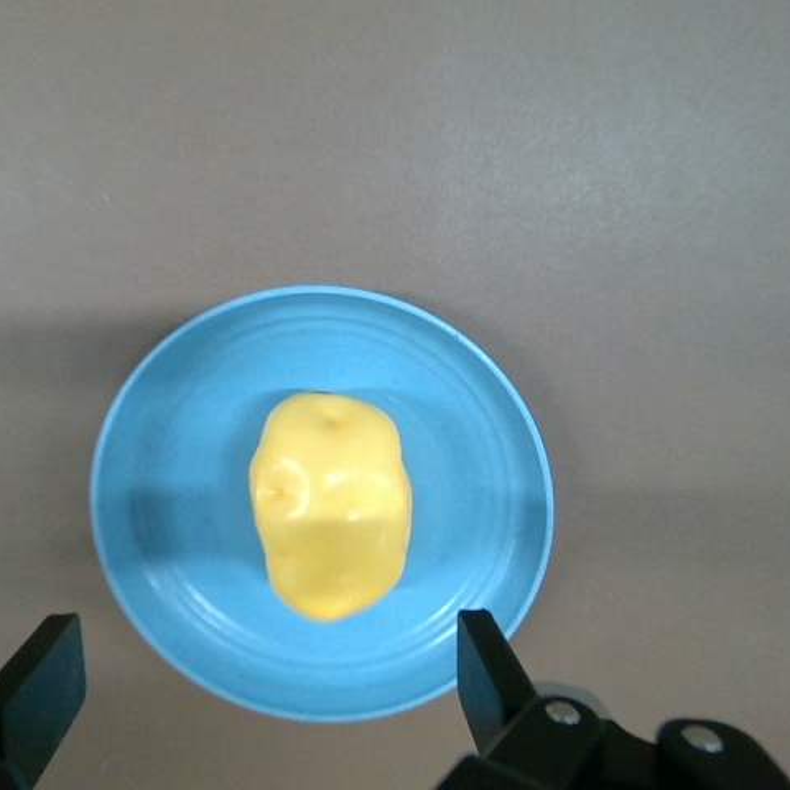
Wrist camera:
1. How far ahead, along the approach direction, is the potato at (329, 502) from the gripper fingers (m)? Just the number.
0.074
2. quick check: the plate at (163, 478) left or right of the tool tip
left
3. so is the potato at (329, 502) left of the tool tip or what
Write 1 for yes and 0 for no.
0
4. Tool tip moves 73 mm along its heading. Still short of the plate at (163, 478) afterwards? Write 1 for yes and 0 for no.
1
